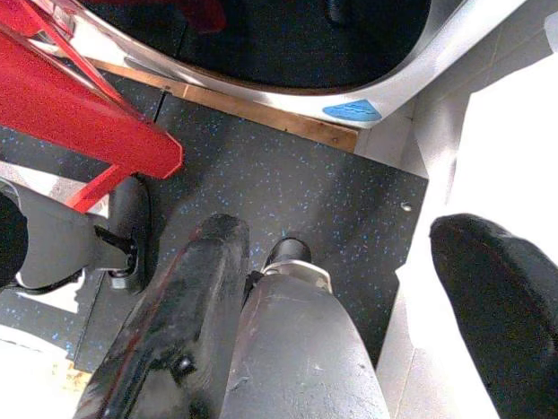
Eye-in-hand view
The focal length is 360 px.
Of the two, the point at (522,309) and the dark speckled floor at (264,148), which one is farther back? Reply in plain English.
=> The dark speckled floor at (264,148), by depth.
How far is it from the point at (394,230) over to the dark speckled floor at (264,148)? Reply in plain English.
=> Estimated: 27.2 cm.
Checking: how far is the point at (207,11) from my camera right now? Reply in plain English.
=> Depth: 52.6 cm.
For this image, is the point at (0,152) less than 41 cm away from the camera?
=> no
How far does the point at (394,230) lie from the point of view of this shot? Reply in plain English.
=> 63.7 cm from the camera.
Depth reading at the point at (348,111)? Reply in plain English.
=> The depth is 63.1 cm.
Work out how far the point at (65,307) is from the camera's viewpoint. Reply in plain English.
=> Roughly 64.5 cm from the viewpoint.
